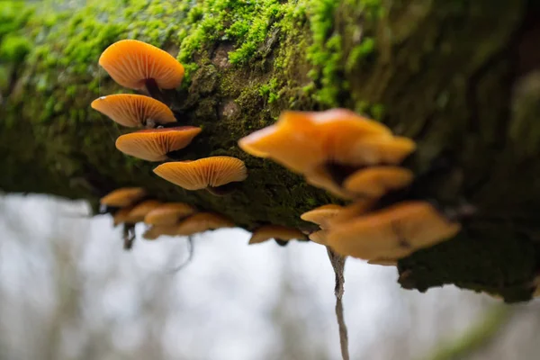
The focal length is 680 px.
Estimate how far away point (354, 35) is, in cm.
18.9
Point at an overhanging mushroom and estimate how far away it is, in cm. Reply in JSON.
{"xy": [204, 174], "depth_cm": 22.7}
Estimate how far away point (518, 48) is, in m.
0.162
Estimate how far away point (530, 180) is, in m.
0.168
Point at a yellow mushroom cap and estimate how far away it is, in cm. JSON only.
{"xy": [391, 231], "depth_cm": 17.0}
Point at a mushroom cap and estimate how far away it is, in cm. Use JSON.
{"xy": [314, 139], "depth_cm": 16.8}
